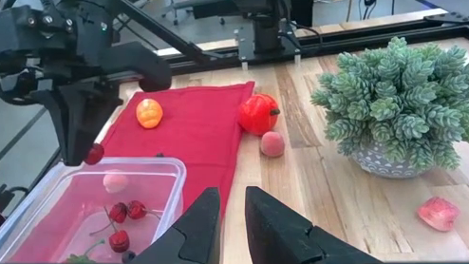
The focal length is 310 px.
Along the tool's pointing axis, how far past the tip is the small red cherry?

19 cm

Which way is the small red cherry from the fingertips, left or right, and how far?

left: 12 cm

